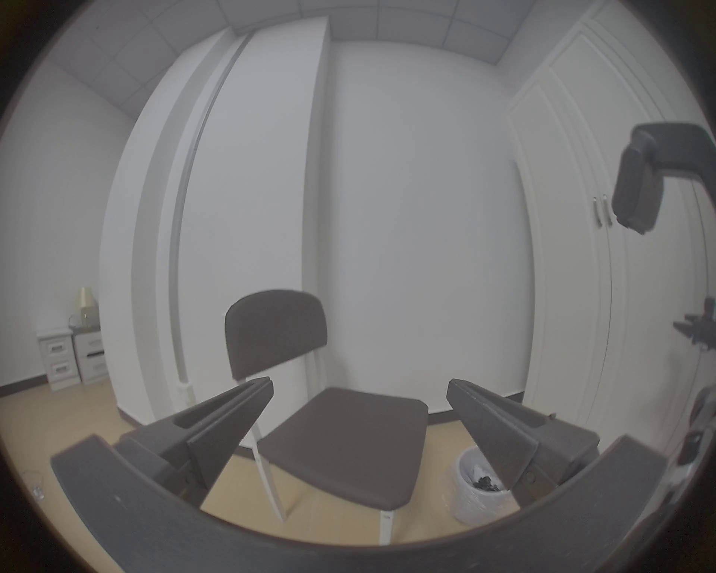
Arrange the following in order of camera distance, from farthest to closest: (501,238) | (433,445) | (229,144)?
1. (501,238)
2. (433,445)
3. (229,144)

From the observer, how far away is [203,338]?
0.66 meters

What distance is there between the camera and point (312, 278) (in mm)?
804

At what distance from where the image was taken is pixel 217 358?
656 millimetres

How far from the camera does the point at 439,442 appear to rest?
771mm

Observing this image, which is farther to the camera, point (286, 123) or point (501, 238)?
point (501, 238)

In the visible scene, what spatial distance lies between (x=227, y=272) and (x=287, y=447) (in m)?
0.62

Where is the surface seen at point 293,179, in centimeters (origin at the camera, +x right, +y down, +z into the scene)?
(-23.9, -39.8, 63.2)

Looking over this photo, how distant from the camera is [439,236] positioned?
0.92m

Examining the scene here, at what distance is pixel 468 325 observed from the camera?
3.034 ft

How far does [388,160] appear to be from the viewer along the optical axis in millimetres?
915

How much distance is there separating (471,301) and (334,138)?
45.74 inches

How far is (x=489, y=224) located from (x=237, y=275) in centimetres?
125.0

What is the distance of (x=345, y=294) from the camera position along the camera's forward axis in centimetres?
92.9

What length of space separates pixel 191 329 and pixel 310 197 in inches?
29.81

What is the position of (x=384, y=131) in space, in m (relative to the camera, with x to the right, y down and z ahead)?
(0.152, -0.894, 0.910)

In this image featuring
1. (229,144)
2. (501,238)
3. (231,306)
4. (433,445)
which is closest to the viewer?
(231,306)

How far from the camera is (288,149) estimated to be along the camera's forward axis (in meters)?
0.63

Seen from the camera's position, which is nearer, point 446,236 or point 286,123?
point 286,123

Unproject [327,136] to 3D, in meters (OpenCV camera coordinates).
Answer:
(-0.176, -0.856, 0.912)

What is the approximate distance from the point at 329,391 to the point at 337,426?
199mm

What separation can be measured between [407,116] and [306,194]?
871 mm

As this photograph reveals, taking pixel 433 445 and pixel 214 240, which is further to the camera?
pixel 433 445
